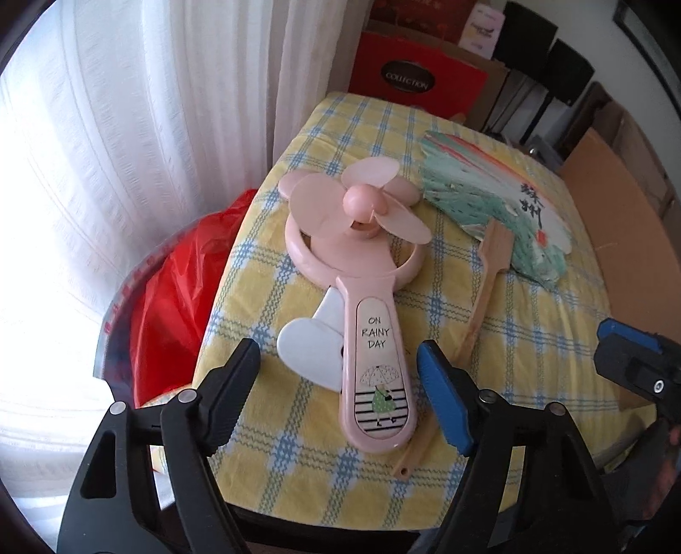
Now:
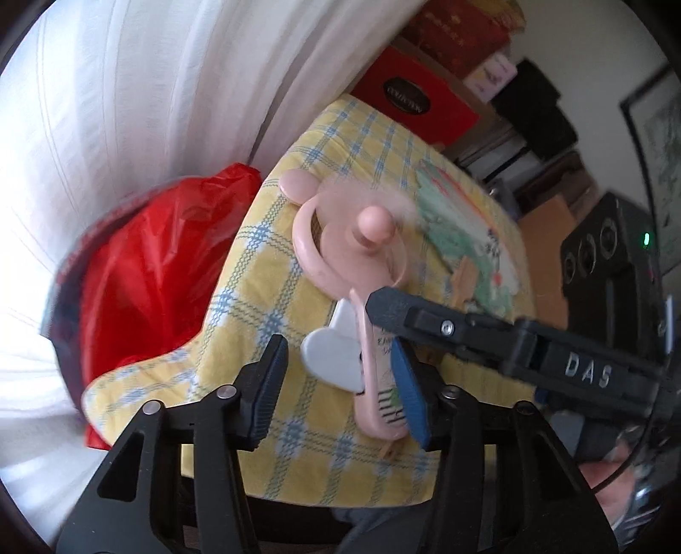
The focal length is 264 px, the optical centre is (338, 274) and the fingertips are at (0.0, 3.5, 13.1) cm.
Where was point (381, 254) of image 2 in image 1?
[382, 236]
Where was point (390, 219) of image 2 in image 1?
[379, 196]
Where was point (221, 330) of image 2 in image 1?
[209, 349]
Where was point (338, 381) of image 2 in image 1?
[323, 383]
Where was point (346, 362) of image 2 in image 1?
[325, 360]
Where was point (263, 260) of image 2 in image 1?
[246, 275]
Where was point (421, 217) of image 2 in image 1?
[427, 189]
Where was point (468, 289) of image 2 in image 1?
[502, 258]
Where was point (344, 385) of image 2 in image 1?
[330, 386]
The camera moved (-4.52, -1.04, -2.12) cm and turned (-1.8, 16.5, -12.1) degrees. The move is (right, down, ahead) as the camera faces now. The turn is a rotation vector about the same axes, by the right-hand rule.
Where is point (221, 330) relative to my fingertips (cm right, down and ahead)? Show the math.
Same point in image 1: (209, 349)
Lens distortion: noticeable, but triangulation still works here
Without the rotation = (209, 349) rotated by (1.8, -16.5, 12.1) degrees = (81, 312)
Parallax in x = 81 - 221 = -140 px
Pixels from centre = 81 - 338 = -257 px
Depth = (focal length × move right - pixels from centre × move ahead) / parallax = (264 × (-4.52) - (-257) × (-2.12)) / (-140) = (-1193.28 - 544.84) / (-140) = -1738.12 / (-140) = 12.4 cm
Right of the camera ≈ -6.1 cm
Down from the camera ≈ 2.9 cm
Offset = (right, down, depth) - fingertips = (-6.1, 2.9, 12.4) - (0.0, 3.5, 13.1) = (-6.1, -0.6, -0.7) cm
Would the fingertips close on that exact spot? no
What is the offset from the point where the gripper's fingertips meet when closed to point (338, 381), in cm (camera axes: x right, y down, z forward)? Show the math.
Same point in image 1: (323, 383)
Lens distortion: small
Without the rotation = (323, 383) rotated by (1.8, -16.5, 12.1) degrees = (221, 367)
Parallax in x = 221 - 338 = -117 px
Pixels from centre = 221 - 338 = -117 px
Depth = (focal length × move right - pixels from centre × move ahead) / parallax = (264 × (-4.52) - (-117) × (-2.12)) / (-117) = (-1193.28 - 248.04) / (-117) = -1441.32 / (-117) = 12.3 cm
Right of the camera ≈ 0.0 cm
Down from the camera ≈ 5.3 cm
Offset = (right, down, depth) - fingertips = (0.0, 5.3, 12.3) - (0.0, 3.5, 13.1) = (0.0, 1.8, -0.8) cm
Would the fingertips close on that exact spot? maybe
